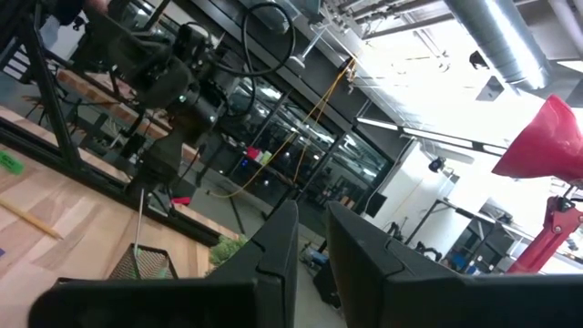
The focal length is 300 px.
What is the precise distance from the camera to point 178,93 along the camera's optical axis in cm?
35.9

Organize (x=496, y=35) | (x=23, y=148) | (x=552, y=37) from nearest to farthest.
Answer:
(x=23, y=148)
(x=496, y=35)
(x=552, y=37)

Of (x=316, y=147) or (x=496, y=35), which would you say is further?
(x=316, y=147)

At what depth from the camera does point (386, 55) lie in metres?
3.955

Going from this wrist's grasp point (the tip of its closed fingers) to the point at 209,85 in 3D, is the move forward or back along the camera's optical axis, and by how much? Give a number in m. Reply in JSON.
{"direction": "forward", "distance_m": 0.340}

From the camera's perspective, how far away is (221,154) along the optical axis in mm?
4367

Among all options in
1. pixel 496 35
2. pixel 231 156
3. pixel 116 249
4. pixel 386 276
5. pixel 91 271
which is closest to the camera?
pixel 386 276

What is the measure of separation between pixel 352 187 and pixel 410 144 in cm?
115.5

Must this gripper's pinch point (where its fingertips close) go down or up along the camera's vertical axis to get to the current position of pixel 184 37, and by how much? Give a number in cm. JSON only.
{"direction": "up", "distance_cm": 17.3}

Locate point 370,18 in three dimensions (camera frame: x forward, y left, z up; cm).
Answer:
(361.1, -97.6, 175.9)

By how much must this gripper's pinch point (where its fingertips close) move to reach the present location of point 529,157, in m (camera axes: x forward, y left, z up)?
(0.256, -0.286, 0.025)

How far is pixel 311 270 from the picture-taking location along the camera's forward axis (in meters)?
4.171

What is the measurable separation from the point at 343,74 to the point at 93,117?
359.5cm

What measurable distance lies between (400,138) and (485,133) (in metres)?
1.460

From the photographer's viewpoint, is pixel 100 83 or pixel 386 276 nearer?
pixel 386 276

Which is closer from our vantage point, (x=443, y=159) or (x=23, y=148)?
(x=23, y=148)

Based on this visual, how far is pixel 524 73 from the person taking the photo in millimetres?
2119

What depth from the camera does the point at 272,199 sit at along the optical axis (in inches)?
180.69

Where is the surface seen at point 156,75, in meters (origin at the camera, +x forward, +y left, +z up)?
(0.355, 0.161, 0.105)

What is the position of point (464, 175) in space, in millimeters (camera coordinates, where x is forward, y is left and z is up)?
(4435, -2610, -192)

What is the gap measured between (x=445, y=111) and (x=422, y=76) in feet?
1.997

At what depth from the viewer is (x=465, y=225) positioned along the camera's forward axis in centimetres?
424.1

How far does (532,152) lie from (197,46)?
440mm

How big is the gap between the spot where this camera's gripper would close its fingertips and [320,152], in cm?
467.3

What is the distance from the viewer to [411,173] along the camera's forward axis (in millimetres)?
4753

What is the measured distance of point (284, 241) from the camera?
0.073m

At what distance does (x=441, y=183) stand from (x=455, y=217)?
571mm
